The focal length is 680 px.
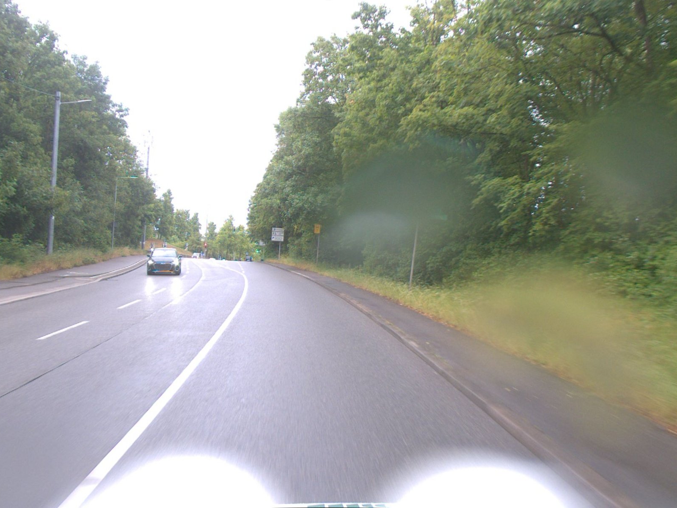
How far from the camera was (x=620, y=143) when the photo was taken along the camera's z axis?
1772 cm

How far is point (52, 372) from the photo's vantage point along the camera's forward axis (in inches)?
330

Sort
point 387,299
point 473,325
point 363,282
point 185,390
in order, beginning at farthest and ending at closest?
point 363,282 > point 387,299 > point 473,325 > point 185,390

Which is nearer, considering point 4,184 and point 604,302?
point 604,302

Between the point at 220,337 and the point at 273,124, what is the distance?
63.2 metres

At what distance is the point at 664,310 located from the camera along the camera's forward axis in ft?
43.1

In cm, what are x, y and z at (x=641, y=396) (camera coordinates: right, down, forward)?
(294, 131, 669)

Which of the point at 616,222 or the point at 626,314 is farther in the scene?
the point at 616,222

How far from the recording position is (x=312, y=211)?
1893 inches

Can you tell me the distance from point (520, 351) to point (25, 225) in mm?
29529

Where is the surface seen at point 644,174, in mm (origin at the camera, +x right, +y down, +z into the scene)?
(6820, -1700, 15373)

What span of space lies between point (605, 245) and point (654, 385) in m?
11.8

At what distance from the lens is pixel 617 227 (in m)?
17.2

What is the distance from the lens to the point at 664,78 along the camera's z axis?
15.7 meters

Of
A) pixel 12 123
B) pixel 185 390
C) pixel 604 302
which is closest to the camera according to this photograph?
pixel 185 390

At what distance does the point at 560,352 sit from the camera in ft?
29.2

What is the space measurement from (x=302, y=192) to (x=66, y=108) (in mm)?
16692

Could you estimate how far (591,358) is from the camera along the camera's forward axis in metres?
7.93

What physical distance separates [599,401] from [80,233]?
47.2 meters

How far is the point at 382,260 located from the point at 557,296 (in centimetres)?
1585

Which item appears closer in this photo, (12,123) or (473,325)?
(473,325)

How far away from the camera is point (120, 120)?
5366cm

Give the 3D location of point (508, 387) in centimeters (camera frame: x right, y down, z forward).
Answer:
(184, 138, 744)
